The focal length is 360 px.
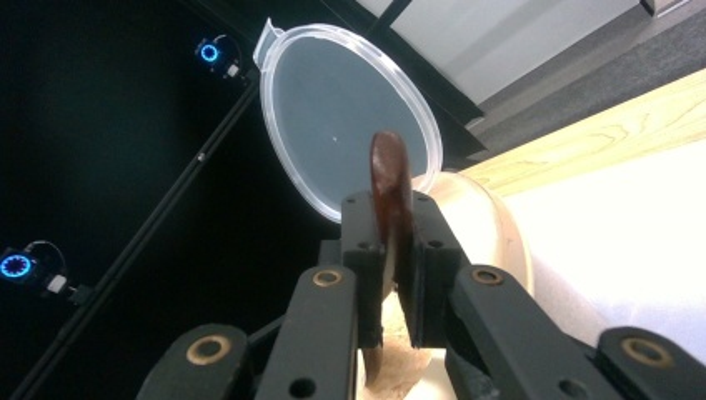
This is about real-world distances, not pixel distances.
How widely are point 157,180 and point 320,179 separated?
1.018 meters

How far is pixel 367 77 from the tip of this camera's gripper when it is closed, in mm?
102

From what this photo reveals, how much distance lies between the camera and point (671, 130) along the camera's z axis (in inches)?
11.94

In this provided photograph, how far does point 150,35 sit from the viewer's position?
120.9 cm

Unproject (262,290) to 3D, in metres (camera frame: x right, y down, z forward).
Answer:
(-0.303, 0.308, 1.218)

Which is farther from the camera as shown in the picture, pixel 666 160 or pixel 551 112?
pixel 551 112

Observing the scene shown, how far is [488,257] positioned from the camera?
0.516ft

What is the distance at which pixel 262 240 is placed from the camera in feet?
4.108

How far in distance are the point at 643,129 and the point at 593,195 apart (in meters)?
0.085

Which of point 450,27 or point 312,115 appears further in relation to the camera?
point 450,27

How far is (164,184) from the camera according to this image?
1.136 m

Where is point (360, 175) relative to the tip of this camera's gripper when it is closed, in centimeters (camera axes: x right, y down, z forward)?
(-0.3, -2.4, 15.1)

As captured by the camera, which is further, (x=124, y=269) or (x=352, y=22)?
(x=352, y=22)

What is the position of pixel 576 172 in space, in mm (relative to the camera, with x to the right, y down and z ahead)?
(224, -27, 358)

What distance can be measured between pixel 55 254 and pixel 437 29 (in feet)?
5.405

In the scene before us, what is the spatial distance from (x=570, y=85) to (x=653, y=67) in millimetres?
300

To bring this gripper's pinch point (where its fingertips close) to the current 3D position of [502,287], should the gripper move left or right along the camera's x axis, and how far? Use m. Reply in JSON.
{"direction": "right", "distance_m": 0.019}

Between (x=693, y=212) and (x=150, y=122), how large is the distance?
1288 millimetres

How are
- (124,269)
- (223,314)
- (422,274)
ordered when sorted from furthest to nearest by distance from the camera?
(223,314) > (124,269) > (422,274)

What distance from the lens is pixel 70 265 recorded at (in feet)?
3.224

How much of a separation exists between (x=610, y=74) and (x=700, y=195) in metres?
1.395

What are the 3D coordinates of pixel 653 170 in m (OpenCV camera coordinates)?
(0.235, -0.022, 0.280)

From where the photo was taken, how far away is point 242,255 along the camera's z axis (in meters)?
1.211

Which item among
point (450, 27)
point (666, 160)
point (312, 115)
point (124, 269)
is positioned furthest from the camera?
point (450, 27)

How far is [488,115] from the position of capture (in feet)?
6.105

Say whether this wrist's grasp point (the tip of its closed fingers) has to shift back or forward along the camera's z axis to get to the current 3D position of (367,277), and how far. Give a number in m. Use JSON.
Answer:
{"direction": "back", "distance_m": 0.033}

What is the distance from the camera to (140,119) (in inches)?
44.80
